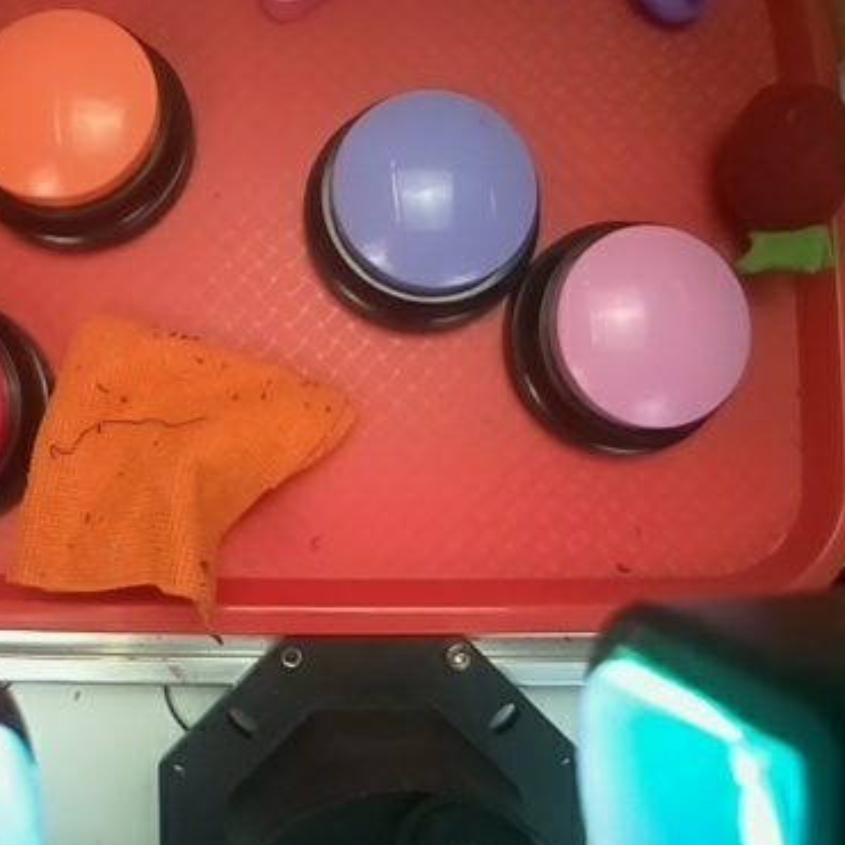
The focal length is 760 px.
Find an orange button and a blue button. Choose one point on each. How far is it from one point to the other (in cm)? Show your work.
Orange button: at (67, 119), depth ≈ 25.9 cm
Blue button: at (428, 197), depth ≈ 25.9 cm
Difference in the image plane ≈ 12.9 cm
Depth difference = 25.9 − 25.9 = 0.0 cm
Distance = √(difference in the image plane² + depth difference²) = √(12.9² + 0.0²) = 12.9 cm
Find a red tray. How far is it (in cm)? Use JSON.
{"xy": [581, 519], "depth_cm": 29.0}
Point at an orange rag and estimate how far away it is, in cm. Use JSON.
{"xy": [163, 455], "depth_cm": 26.1}
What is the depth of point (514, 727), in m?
0.271
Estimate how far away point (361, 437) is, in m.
0.288
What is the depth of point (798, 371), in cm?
29.7
